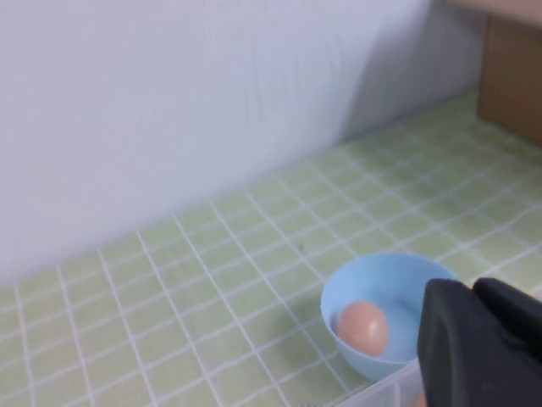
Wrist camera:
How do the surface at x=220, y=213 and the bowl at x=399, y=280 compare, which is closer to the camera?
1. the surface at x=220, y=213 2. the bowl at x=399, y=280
2
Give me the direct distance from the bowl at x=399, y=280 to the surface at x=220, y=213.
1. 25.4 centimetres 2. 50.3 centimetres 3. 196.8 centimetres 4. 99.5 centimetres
1
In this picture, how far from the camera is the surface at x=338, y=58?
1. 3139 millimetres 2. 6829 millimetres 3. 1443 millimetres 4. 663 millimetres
4
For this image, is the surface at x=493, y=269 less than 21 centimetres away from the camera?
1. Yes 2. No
2
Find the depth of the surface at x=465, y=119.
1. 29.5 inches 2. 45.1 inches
1
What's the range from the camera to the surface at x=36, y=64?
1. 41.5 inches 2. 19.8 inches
2
